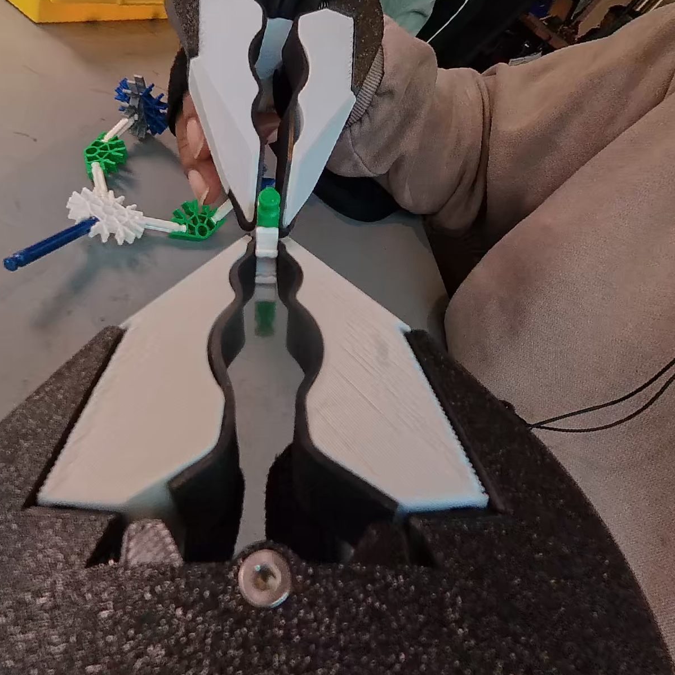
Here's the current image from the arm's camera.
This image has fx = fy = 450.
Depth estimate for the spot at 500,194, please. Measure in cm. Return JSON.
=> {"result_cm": 37.5}
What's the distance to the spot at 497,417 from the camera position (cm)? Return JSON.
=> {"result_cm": 8.4}
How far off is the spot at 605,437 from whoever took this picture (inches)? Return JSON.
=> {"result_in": 9.9}
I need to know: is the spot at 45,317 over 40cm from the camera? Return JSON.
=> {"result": false}
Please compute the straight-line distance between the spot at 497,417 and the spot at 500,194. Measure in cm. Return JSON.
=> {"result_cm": 33.5}
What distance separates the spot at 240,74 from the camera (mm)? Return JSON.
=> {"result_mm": 153}
